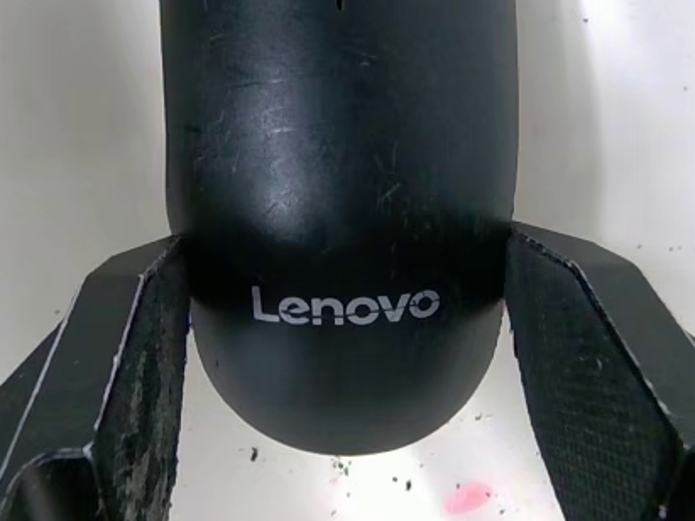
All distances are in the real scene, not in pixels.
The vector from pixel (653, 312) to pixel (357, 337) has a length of 0.03 meters.
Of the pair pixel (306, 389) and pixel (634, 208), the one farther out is pixel (634, 208).
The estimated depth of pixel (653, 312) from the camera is 0.07 meters.
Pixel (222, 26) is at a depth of 0.09 meters.
